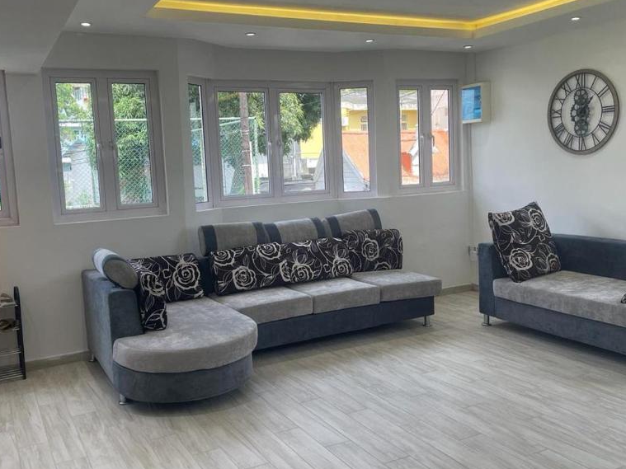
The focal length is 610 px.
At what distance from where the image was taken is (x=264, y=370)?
4.45 meters

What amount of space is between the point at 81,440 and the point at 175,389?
1.88 feet

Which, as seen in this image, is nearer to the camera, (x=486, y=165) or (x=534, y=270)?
(x=534, y=270)

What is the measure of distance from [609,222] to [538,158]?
919 mm

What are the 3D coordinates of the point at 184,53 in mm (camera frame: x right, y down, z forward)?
(-1064, -1500, 4988)

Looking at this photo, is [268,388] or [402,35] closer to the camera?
[268,388]

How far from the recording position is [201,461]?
314cm

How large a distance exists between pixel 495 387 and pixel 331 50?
348 centimetres

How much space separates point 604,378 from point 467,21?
10.7 ft

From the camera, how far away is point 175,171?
197 inches

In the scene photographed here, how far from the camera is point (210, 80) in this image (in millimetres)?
5460

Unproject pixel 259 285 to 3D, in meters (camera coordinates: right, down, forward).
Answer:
(-0.44, 0.42, 5.05)

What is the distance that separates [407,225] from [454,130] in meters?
1.22

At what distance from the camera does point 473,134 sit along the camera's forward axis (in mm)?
6500

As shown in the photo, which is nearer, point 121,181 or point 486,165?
point 121,181

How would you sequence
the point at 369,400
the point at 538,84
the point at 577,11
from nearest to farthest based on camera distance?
the point at 369,400 → the point at 577,11 → the point at 538,84

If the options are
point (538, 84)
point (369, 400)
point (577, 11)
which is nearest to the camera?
point (369, 400)

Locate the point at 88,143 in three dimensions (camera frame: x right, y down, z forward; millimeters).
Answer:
(-1797, -734, 4852)

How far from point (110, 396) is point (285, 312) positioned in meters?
1.37

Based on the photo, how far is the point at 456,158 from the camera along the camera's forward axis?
21.6 ft

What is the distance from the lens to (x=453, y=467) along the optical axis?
2.99 meters

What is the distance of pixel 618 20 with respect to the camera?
4903 mm

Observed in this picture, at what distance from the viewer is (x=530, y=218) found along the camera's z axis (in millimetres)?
5282
